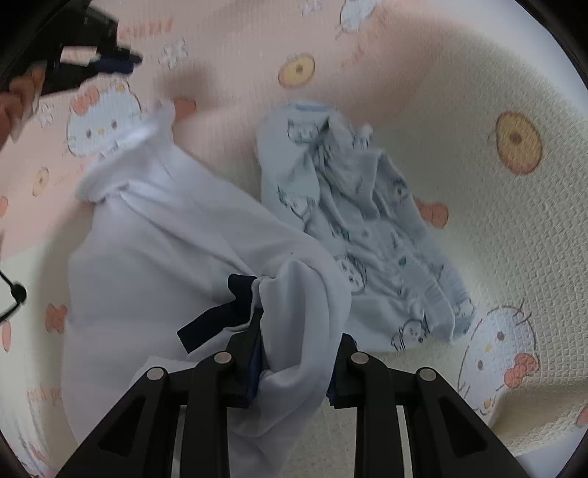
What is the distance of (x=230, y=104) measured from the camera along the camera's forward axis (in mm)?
356

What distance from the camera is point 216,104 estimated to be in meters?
0.352

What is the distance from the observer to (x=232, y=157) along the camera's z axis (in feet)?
1.127

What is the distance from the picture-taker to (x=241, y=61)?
0.308 m

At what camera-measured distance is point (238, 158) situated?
0.343 m

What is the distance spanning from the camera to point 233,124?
362mm

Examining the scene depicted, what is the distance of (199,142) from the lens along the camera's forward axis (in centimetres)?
34.9

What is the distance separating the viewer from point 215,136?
355 millimetres
